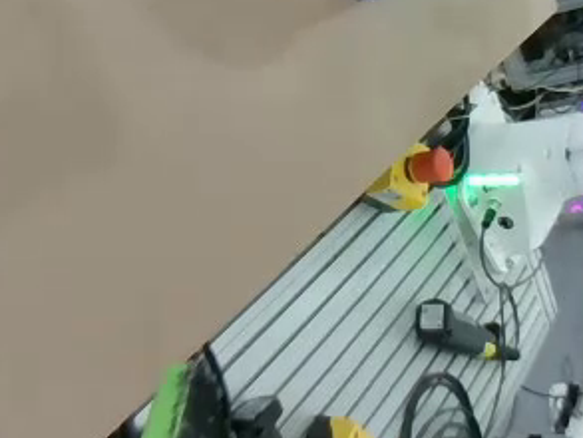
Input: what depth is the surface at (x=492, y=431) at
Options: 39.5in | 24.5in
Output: 39.5in
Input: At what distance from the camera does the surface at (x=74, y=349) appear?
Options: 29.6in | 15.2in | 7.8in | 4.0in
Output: 15.2in
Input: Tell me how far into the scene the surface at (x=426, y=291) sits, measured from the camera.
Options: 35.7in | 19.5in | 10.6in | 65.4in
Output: 35.7in
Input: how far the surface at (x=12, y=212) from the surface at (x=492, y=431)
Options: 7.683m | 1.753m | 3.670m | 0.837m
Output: 0.837m
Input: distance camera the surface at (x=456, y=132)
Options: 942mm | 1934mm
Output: 942mm
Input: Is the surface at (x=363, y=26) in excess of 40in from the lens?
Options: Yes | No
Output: No
